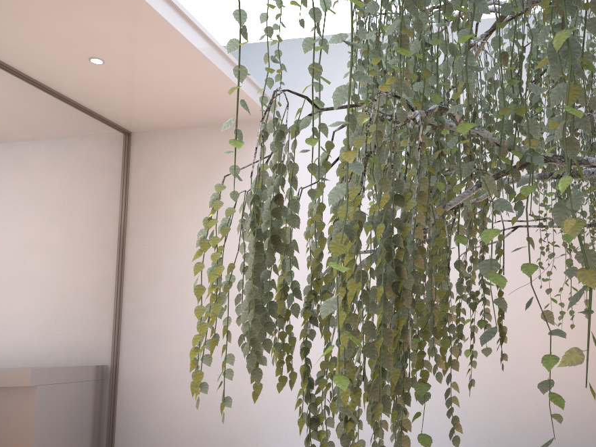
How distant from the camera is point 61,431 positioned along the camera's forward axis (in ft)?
12.7

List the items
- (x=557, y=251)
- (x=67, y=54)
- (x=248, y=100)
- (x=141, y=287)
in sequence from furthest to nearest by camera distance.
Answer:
(x=141, y=287) > (x=248, y=100) > (x=67, y=54) > (x=557, y=251)

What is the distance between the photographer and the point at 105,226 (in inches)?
173

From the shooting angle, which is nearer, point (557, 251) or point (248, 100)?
point (557, 251)

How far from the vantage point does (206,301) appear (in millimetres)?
4226

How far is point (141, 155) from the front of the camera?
466 centimetres

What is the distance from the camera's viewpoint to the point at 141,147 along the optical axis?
468 cm

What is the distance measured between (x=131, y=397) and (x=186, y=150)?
1.79 meters

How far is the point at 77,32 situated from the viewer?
338 centimetres

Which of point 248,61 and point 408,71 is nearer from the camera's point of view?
point 408,71

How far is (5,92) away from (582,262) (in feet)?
12.3

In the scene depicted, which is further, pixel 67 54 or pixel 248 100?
pixel 248 100

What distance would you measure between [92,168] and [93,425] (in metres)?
1.71

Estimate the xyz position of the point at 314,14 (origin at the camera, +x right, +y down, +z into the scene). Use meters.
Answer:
(0.03, -0.36, 1.04)

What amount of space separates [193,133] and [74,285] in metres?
1.31

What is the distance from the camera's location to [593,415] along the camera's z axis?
310cm

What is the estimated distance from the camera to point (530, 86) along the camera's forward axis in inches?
37.4

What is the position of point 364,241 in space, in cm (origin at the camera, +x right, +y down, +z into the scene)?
(44, 12, 389)

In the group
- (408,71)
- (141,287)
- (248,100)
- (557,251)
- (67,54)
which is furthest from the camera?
(141,287)

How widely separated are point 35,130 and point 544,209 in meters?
3.14

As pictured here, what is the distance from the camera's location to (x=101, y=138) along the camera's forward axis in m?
4.44

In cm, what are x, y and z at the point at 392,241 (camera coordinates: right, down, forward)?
(13, 2, 77)

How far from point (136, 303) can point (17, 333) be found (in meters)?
0.87
